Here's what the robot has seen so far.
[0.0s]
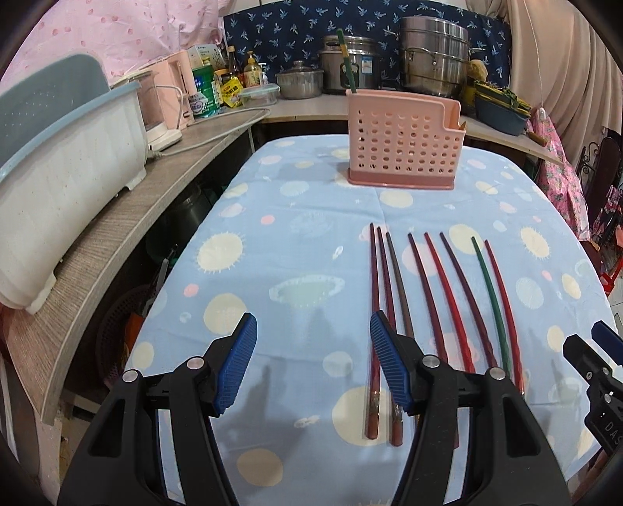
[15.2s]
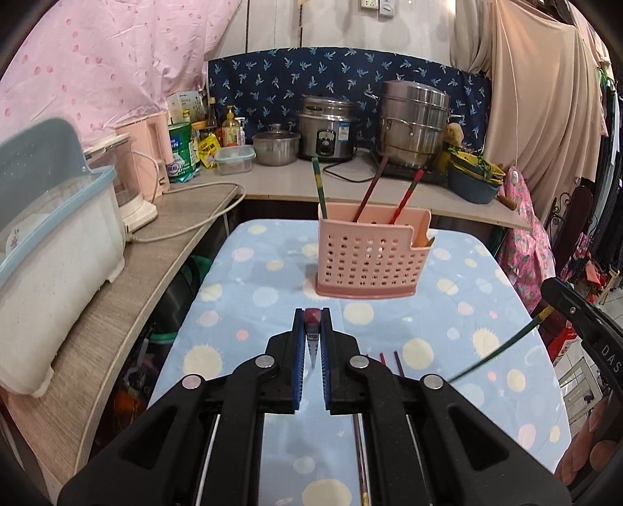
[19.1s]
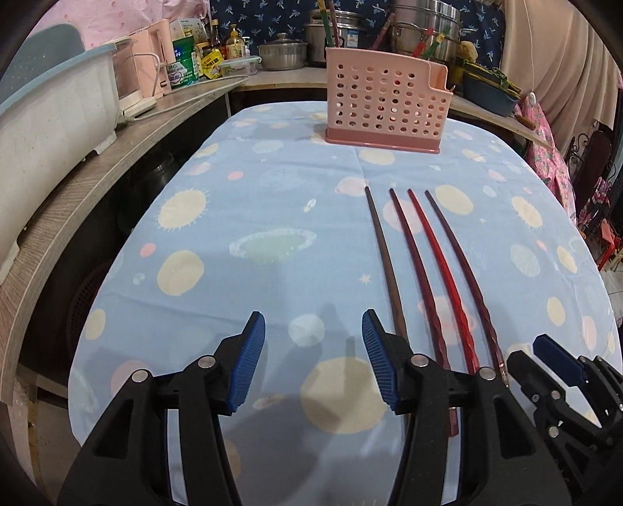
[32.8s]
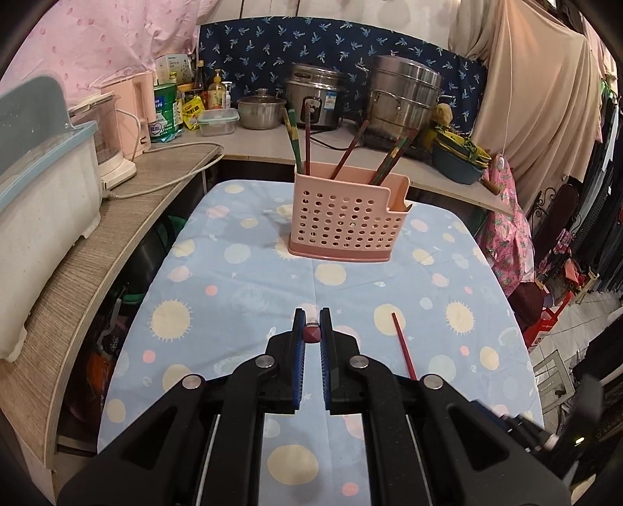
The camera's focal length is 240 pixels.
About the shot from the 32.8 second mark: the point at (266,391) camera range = 3 in.
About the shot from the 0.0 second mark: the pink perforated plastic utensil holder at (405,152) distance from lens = 12 in.
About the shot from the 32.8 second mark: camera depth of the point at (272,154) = 25 in.
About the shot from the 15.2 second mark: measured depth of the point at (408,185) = 30 in.
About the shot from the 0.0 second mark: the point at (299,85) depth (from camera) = 28 in.
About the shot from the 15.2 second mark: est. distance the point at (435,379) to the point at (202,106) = 53 in.
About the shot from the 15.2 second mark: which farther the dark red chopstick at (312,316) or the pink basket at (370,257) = The pink basket.
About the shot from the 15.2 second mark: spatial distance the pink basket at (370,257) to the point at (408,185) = 21 in.
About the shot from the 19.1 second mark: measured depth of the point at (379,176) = 11 in.
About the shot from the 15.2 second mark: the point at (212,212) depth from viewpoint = 20 in.
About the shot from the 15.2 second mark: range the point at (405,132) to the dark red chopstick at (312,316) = 32 in.
